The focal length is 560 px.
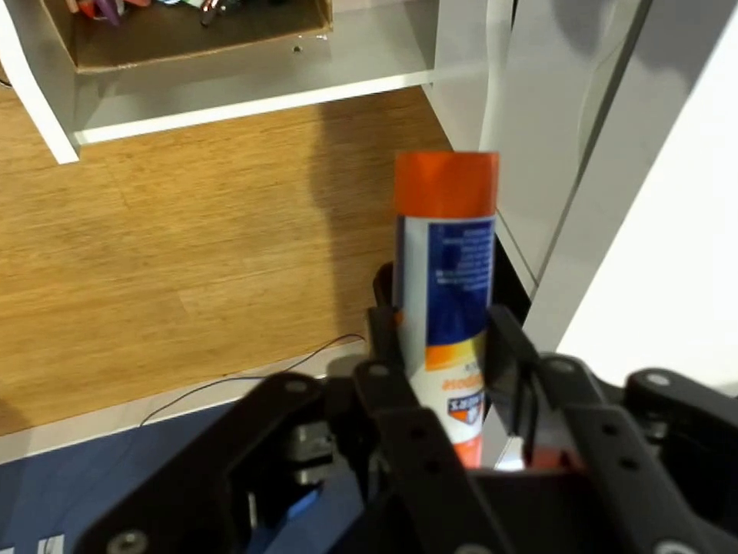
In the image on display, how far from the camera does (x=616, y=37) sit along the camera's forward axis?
0.216 metres

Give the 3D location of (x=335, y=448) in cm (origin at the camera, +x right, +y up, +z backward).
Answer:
(-0.7, -3.7, -12.1)

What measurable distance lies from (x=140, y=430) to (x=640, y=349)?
1.499 m

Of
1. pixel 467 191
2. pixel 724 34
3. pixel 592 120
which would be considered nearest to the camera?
pixel 467 191

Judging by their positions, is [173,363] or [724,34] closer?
[724,34]

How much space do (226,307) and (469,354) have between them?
1253mm

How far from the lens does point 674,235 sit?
0.244 metres

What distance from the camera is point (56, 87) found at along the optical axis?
0.422 metres

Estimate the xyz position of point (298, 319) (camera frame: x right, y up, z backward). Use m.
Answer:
(-0.184, -0.111, -1.456)

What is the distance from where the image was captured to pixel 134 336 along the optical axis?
1365 mm

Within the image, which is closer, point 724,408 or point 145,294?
point 724,408

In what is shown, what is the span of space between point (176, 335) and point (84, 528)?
1.843 ft

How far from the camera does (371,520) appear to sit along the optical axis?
0.086 m

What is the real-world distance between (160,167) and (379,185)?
0.428 m

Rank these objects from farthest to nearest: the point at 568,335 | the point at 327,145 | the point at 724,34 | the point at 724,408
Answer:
the point at 327,145, the point at 568,335, the point at 724,34, the point at 724,408

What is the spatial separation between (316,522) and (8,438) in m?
0.922

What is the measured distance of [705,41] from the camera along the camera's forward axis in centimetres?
17.4

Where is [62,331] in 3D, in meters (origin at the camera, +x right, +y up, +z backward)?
(-0.722, -0.128, -1.289)

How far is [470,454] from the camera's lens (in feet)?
0.541

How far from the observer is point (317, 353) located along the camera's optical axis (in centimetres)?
159.7

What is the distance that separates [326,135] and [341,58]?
1.787ft

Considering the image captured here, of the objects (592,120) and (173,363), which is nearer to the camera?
(592,120)

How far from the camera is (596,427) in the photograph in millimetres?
100
